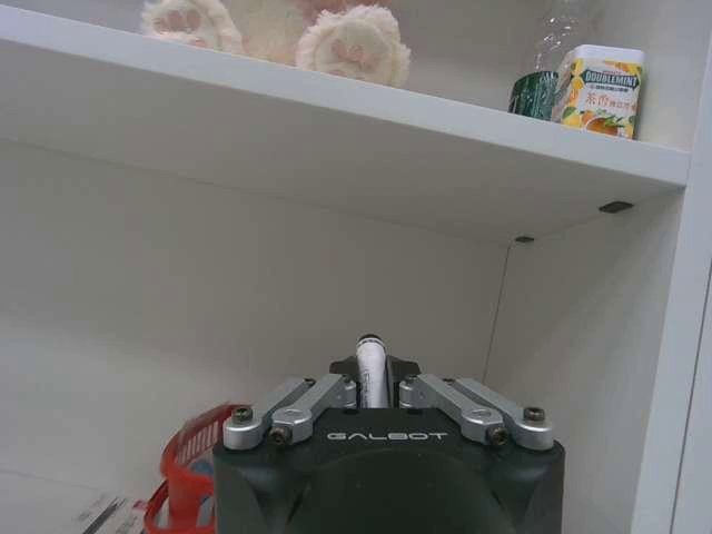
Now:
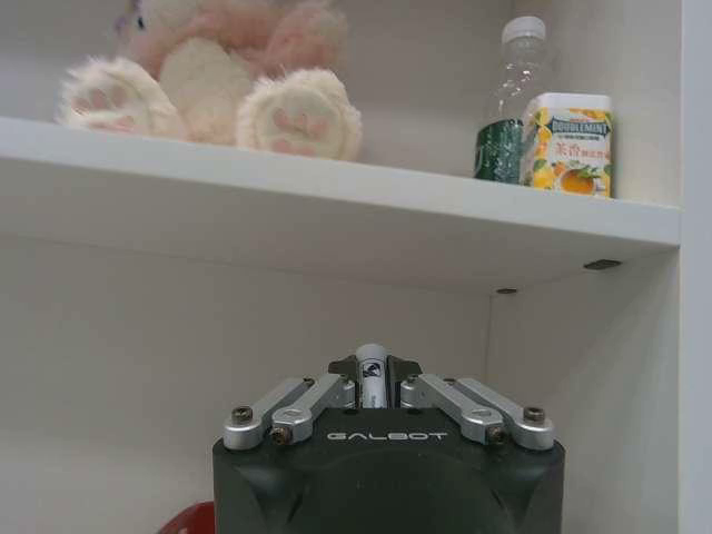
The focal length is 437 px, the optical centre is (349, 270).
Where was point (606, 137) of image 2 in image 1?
[635, 90]
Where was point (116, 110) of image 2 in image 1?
[190, 32]
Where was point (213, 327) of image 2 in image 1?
[249, 252]
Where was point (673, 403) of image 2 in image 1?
[660, 320]
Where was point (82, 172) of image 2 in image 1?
[168, 81]
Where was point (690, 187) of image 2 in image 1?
[703, 135]
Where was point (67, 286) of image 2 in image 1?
[119, 204]
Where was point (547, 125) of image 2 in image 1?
[581, 74]
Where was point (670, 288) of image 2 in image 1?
[672, 224]
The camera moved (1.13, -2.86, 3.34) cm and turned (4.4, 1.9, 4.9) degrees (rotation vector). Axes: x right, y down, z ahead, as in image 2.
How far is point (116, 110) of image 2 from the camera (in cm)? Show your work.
In image 1: (190, 32)
Lens distortion: small
Without the rotation = (190, 32) rotated by (-4.4, -1.9, -4.9) degrees = (162, 86)
Shift in x = 162 - 116 = 46 px
Pixels from centre = 162 - 349 = -187 px
Depth = (focal length * move right - pixels from centre * move ahead) / shift = (437 * 1.13 - (-187) * 3.34) / 46 = (493.81 - (-624.58)) / 46 = 1118.39 / 46 = 24.3 cm
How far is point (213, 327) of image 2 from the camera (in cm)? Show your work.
In image 1: (249, 252)
Lens distortion: small
Without the rotation = (249, 252) rotated by (-4.4, -1.9, -4.9) degrees = (234, 295)
Shift in y = 295 - 327 = -32 px
Pixels from centre = 295 - 270 = 25 px
Depth = (focal length * move down - pixels from centre * move ahead) / shift = (437 * (-2.86) - 25 * 3.34) / (-32) = (-1249.82 - 83.5) / (-32) = -1333.32 / (-32) = 41.7 cm
